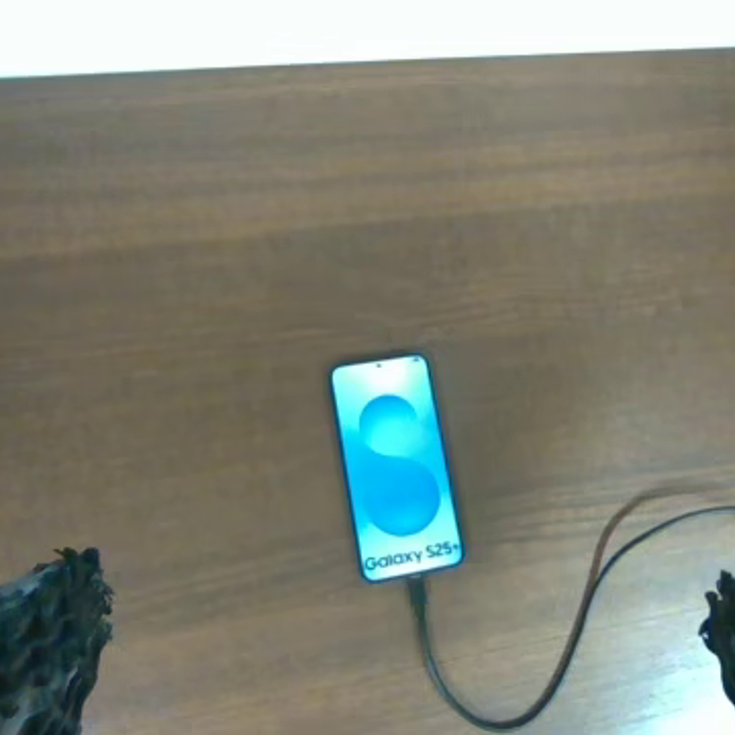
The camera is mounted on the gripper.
### Please, the length of the phone (mm)? No need to be exact. Answer in JSON.
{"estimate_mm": 157}

### I'd like the distance from the camera to the phone. Report lengths in mm. No need to be exact. Answer in JSON.
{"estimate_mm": 497}

### will need to grip the phone, how wide is it
Report lengths in mm. No need to be exact. Answer in JSON.
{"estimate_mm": 72}

